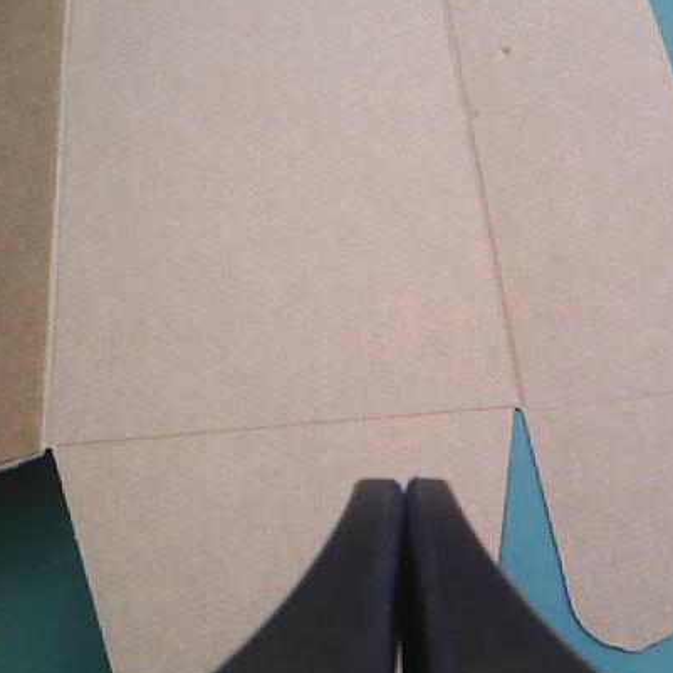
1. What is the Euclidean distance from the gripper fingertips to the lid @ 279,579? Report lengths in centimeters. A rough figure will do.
18
